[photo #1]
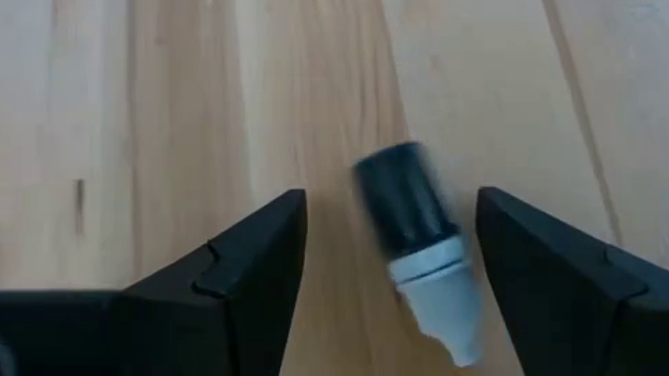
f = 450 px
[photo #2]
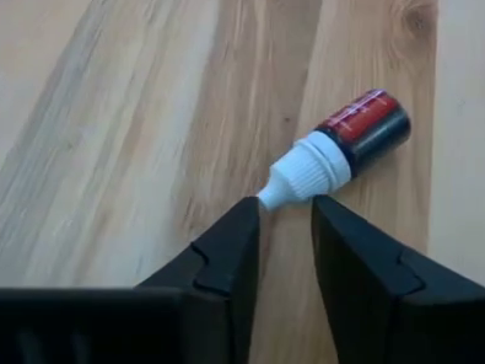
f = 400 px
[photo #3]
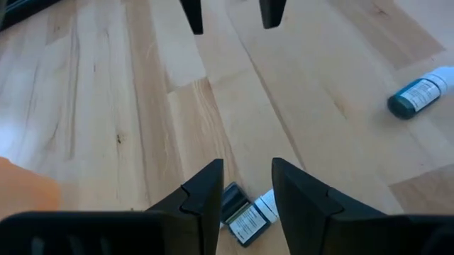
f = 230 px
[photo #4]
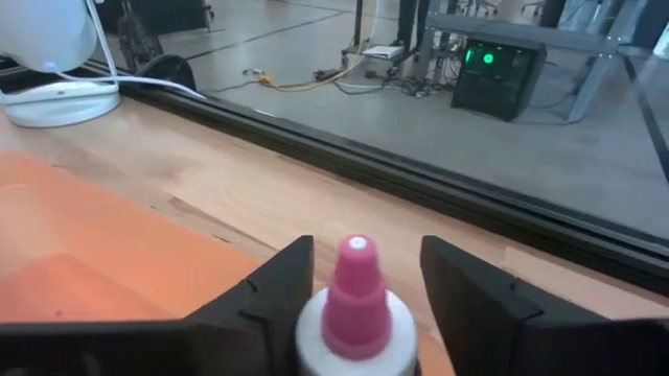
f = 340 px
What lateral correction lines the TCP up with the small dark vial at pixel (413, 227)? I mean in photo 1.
right: 3 mm
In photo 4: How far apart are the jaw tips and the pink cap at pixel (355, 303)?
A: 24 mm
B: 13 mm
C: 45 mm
C
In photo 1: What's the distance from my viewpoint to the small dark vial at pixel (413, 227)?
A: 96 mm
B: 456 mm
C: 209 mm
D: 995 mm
A
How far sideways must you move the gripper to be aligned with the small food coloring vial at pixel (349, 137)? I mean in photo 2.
right: 17 mm
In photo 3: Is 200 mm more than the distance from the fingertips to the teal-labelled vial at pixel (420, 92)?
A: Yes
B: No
A
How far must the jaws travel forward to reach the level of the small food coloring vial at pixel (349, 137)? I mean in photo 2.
7 mm
